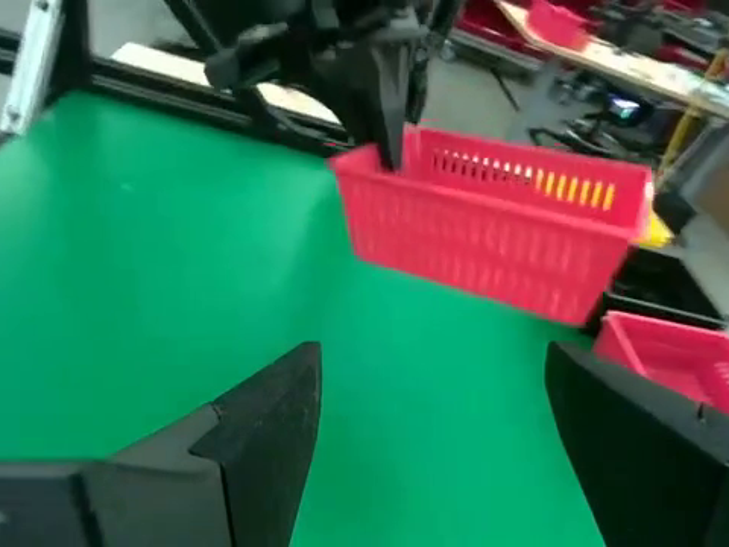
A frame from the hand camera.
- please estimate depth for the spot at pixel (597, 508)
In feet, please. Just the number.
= 0.3
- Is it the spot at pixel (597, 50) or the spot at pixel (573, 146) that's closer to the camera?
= spot at pixel (597, 50)
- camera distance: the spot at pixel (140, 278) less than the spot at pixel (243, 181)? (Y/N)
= Y
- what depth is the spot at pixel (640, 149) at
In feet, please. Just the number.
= 11.3
